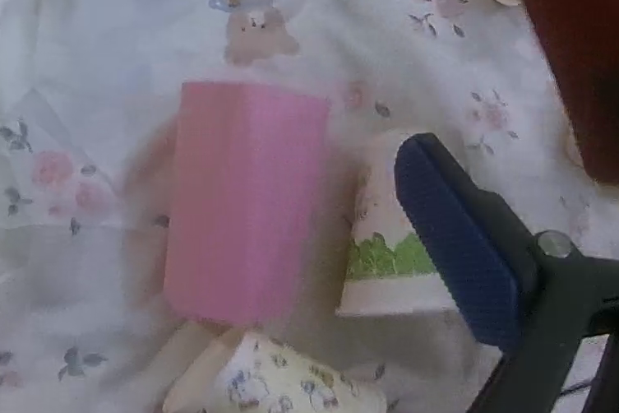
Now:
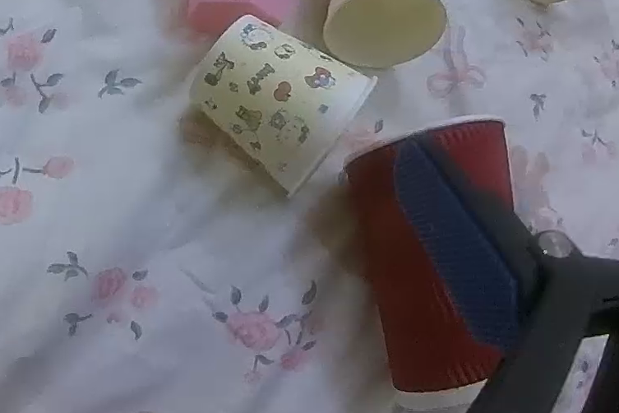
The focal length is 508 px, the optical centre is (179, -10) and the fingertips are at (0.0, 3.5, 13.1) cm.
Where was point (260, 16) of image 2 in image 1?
[257, 327]
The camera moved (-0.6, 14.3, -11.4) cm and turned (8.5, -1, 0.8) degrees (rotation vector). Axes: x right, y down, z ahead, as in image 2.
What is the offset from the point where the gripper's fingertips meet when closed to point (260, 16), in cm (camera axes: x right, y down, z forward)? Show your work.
In image 1: (257, 327)
Lens distortion: too large to triangulate
Depth by eye ≈ 26.0 cm
Right of the camera = (x − centre x) × depth / focal length = (260 − 179) × 26.0 / 508 = 4.1 cm
Down from the camera = (y − centre y) × depth / focal length = (16 − (-10)) × 26.0 / 508 = 1.3 cm
Offset = (right, down, depth) − fingertips = (4.1, 1.3, 26.0) − (0.0, 3.5, 13.1) = (4.1, -2.2, 12.9) cm
Between the fingers? no
